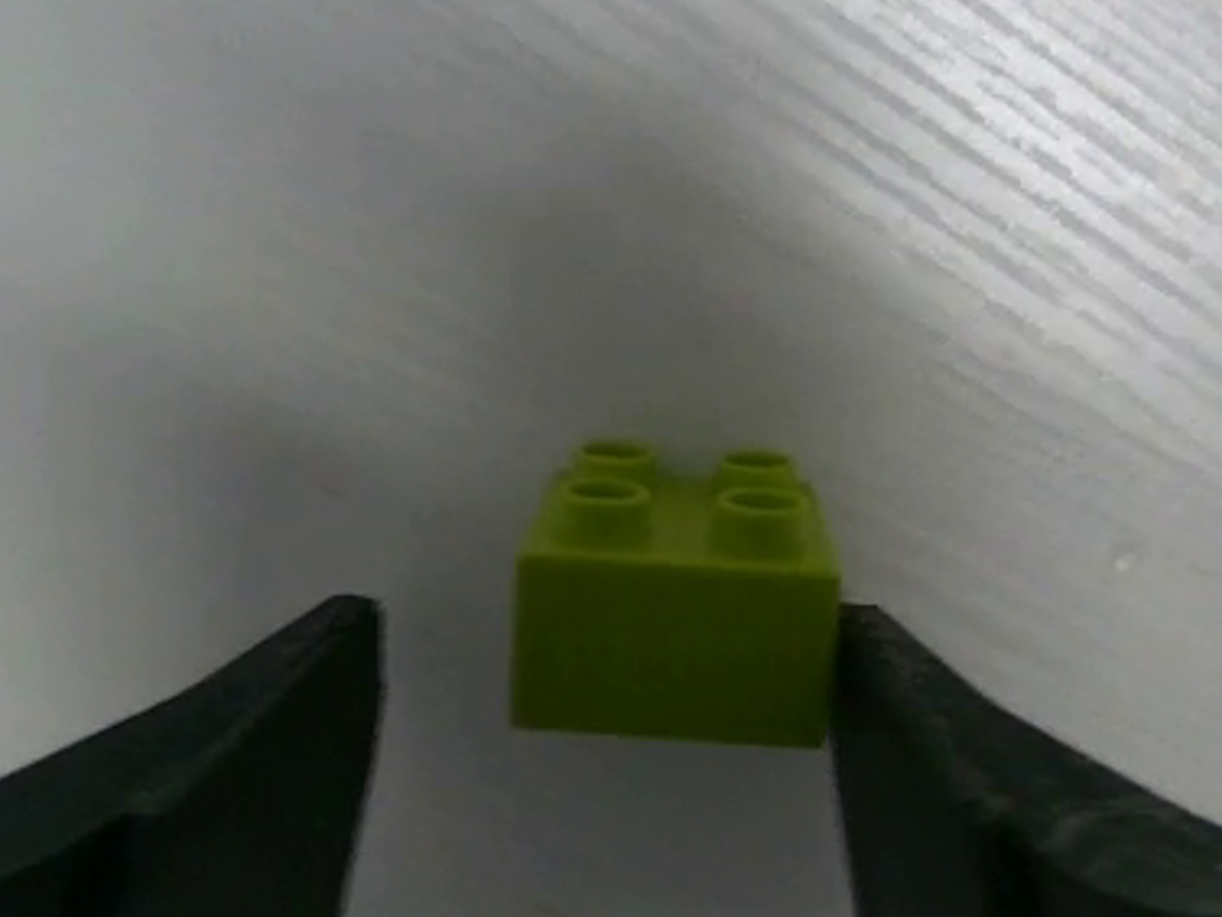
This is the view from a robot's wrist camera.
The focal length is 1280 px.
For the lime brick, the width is 3cm.
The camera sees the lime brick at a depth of 13cm.
